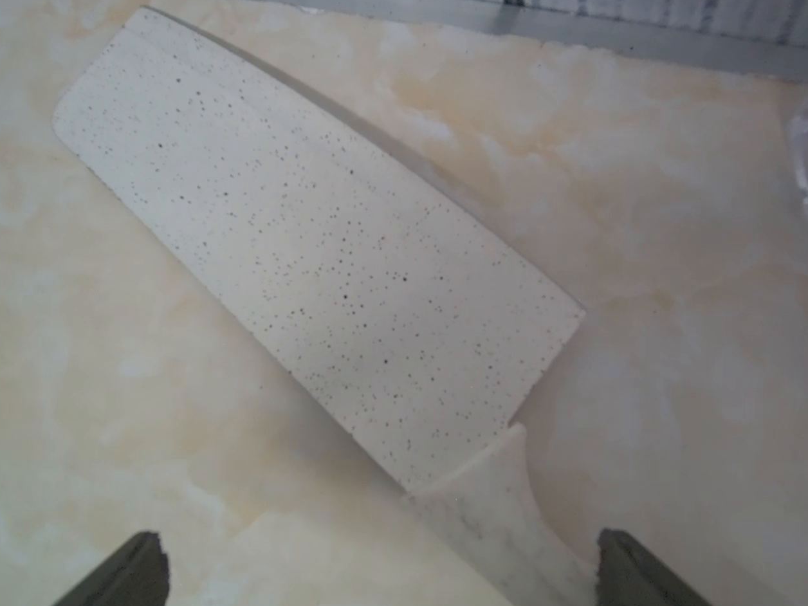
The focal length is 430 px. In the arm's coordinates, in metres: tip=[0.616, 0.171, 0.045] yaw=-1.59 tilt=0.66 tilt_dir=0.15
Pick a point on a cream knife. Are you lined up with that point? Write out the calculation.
Cream knife: pixel (310, 244)
Going straight down, the gripper lands at: (402, 491)
Error right in the image ≈ -0.030 m
Error up in the image ≈ 0.068 m
Image right, in the arm's axes = (cos(yaw), sin(yaw)) = (cos(-1.59), sin(-1.59)) = (-0.019, -1.000)
Image up, in the arm's axes = (-sin(yaw), cos(yaw)) = (1.000, -0.019)
Move = error right × image right + error up × image up = -0.030 × (-0.019, -1.000) + 0.068 × (1.000, -0.019) = (0.069, 0.029) m
Target = tip + move = (0.616, 0.171) + (0.069, 0.029) = (0.685, 0.200) m
Distance to move = √(0.069² + 0.029²) = 0.075 m
Lined up (within 0.02 m)? 0.075 ≥ 0.02, so no
